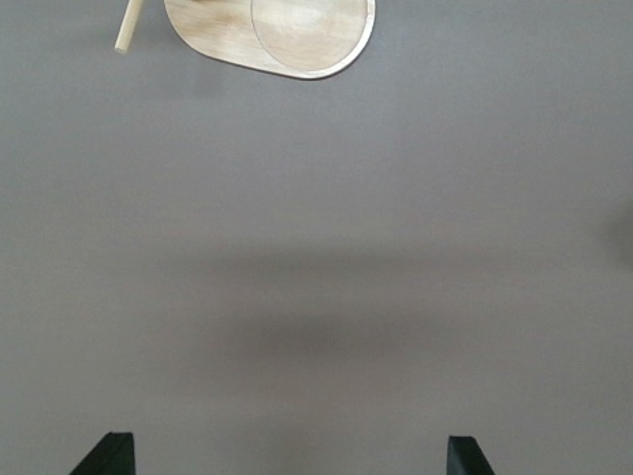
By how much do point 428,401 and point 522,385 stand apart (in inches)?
4.46

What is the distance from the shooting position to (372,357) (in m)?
0.623

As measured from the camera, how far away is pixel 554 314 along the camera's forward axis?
1.975ft

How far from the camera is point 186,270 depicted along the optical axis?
0.613 m

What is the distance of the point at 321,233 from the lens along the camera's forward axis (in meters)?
0.597

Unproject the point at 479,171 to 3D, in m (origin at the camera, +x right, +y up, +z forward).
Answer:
(0.178, 0.071, 0.575)

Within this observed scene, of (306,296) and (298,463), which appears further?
(298,463)

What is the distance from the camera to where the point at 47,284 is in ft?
2.050

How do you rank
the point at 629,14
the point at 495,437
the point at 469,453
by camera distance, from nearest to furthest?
the point at 469,453 < the point at 629,14 < the point at 495,437

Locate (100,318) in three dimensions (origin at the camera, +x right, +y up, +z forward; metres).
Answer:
(-0.256, -0.096, 0.630)

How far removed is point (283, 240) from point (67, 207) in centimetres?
24.9

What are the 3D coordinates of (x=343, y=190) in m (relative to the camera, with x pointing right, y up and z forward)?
(0.030, 0.051, 0.587)

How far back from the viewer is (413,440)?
64.1 cm

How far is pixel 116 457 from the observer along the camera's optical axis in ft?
0.452

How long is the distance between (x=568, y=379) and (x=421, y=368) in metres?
0.174

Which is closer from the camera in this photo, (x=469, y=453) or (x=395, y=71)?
(x=469, y=453)

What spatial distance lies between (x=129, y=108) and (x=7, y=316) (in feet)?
0.960

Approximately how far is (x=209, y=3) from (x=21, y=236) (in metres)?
0.339

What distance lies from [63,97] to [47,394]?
358 millimetres

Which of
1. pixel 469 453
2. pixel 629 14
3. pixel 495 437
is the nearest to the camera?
pixel 469 453

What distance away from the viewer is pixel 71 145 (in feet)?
1.943

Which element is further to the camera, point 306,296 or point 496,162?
point 306,296

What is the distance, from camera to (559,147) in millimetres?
566
